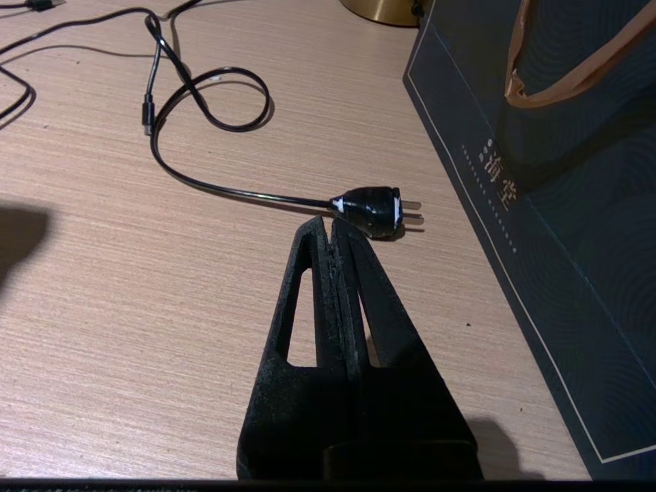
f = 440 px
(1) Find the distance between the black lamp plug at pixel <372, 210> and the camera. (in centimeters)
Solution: 25.3cm.
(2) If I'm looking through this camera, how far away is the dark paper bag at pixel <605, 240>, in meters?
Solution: 0.188m.
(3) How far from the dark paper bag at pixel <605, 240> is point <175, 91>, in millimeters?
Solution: 289mm.
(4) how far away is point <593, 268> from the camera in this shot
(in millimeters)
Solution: 194mm.
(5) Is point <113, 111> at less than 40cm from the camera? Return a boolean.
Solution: True
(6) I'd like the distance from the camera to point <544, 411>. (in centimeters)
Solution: 21.9cm.
